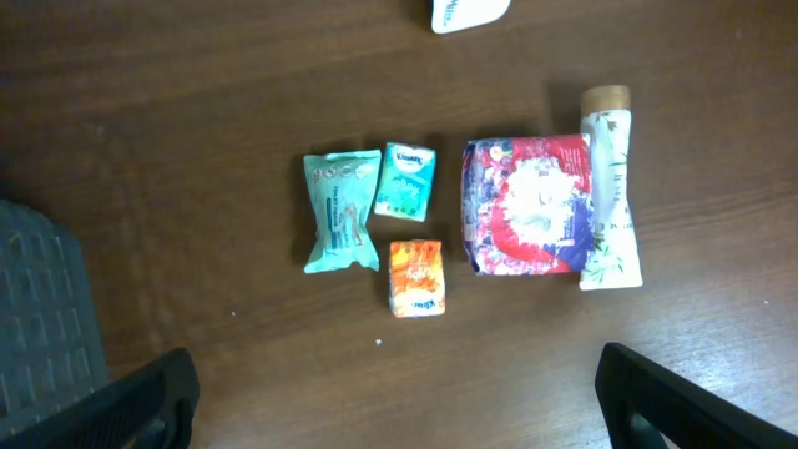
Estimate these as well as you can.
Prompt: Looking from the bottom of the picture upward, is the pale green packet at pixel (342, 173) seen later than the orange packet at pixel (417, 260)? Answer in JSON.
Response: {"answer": "yes"}

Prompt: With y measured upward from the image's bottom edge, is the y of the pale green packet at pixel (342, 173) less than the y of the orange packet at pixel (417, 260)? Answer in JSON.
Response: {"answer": "no"}

